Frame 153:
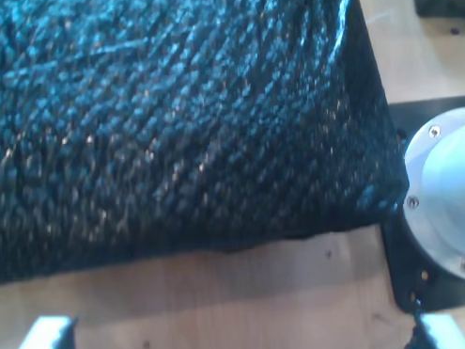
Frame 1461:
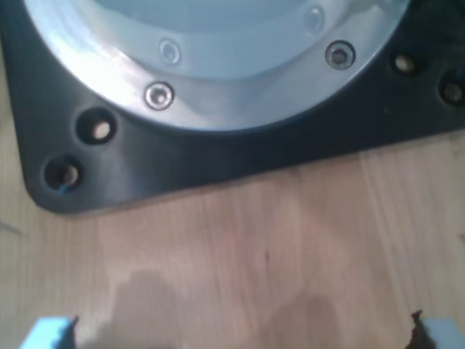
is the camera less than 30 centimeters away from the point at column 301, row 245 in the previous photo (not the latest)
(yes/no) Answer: no
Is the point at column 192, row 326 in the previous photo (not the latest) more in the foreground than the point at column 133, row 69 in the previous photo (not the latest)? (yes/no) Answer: no
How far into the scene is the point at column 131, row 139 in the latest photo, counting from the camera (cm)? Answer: About 17.2 centimeters.
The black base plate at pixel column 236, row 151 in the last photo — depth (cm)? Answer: Estimated at 16.2 centimeters.
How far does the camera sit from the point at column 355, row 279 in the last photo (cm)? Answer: Roughly 16.9 centimeters from the viewpoint.
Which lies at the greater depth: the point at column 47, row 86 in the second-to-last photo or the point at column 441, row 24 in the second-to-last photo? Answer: The point at column 441, row 24 in the second-to-last photo is the more distant one.
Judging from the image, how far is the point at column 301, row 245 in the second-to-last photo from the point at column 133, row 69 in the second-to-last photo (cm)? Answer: About 16.4 centimeters.
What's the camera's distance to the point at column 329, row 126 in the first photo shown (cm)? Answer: That's 30.5 centimeters.
